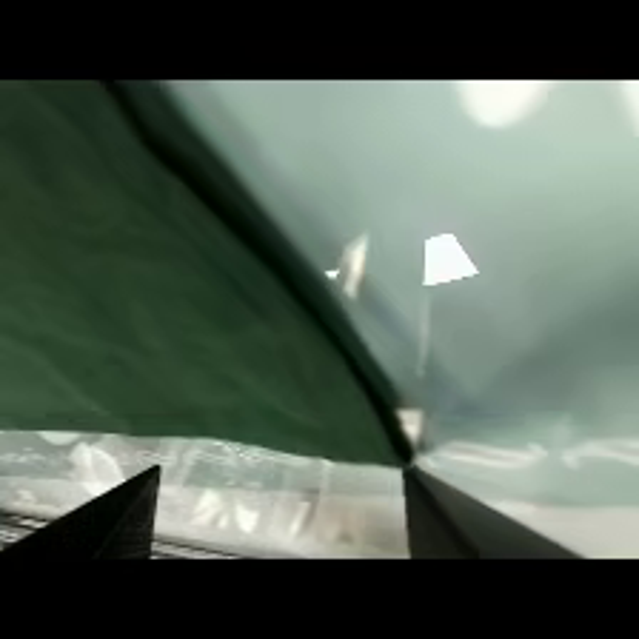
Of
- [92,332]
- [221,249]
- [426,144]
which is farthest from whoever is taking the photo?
[92,332]

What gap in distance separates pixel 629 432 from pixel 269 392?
0.10m

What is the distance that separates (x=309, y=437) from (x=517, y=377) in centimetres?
8.2

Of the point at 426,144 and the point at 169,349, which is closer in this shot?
the point at 426,144

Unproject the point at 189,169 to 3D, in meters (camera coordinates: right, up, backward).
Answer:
(-0.019, 0.039, -0.139)

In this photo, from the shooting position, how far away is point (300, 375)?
0.609 ft

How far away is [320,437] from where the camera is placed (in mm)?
211

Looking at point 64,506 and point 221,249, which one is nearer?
point 221,249

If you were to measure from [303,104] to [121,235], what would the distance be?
7.0 centimetres

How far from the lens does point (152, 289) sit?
0.597 feet

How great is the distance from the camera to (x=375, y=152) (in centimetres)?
11.7

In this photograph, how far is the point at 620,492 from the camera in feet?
0.55

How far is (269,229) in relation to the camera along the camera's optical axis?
0.14m

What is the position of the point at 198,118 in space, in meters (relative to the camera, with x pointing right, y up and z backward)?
(-0.015, 0.046, -0.127)

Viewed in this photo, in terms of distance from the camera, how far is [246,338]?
0.18 m

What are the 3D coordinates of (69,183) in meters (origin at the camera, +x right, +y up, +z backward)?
(-0.051, 0.042, -0.160)

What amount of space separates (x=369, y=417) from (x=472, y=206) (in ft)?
0.28

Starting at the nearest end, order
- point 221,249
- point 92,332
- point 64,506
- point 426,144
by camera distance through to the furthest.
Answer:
point 426,144, point 221,249, point 92,332, point 64,506

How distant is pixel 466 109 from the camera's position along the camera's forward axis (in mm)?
104

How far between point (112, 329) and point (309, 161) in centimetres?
10.9

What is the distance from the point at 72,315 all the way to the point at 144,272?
0.05 m

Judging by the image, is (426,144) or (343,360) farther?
(343,360)

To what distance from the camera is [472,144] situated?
10.8 centimetres
